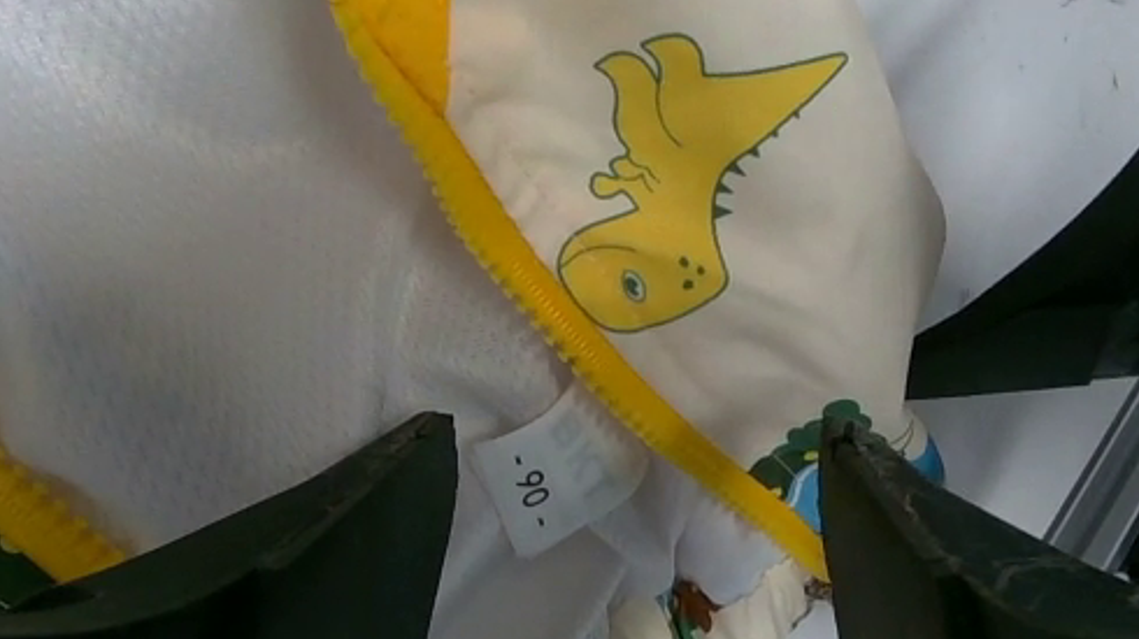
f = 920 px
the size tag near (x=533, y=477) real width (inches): 1.0
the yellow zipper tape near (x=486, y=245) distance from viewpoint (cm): 14.3
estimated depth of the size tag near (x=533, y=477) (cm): 16.2
